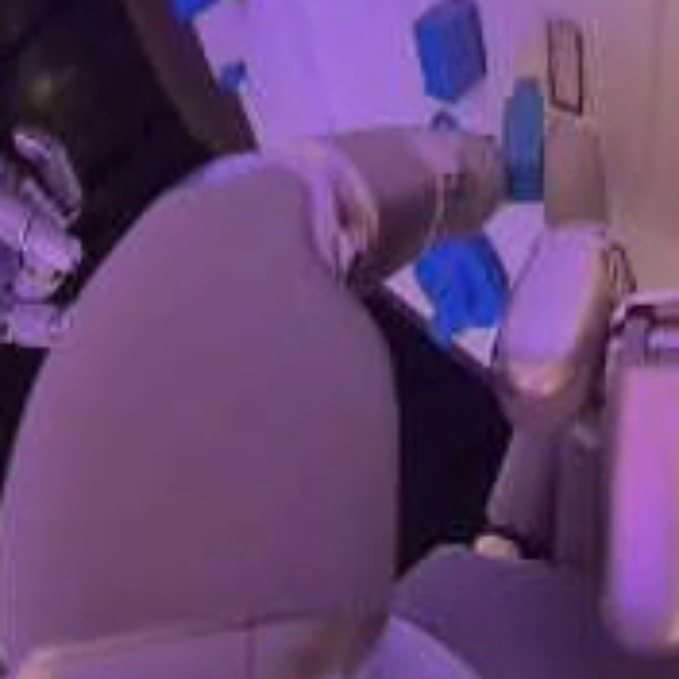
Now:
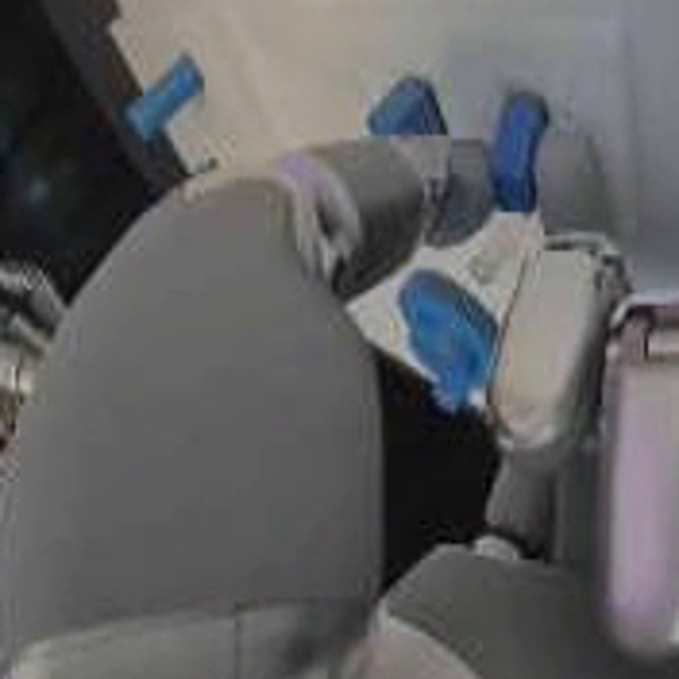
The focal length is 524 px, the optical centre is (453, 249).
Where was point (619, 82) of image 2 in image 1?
[649, 27]
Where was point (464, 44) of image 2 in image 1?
out of view
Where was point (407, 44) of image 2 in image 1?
out of view
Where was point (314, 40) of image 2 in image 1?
out of view
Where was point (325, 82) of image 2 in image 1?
out of view
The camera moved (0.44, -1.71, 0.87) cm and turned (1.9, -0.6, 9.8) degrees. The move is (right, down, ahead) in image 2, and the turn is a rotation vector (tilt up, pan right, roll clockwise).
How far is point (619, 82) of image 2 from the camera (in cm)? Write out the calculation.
In image 1: (649, 27)
Lens distortion: too large to triangulate
Estimated depth ~ 10.9 cm
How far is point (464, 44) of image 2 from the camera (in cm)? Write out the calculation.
In image 1: out of view, so can't triangulate
Estimated depth ~ 12.7 cm
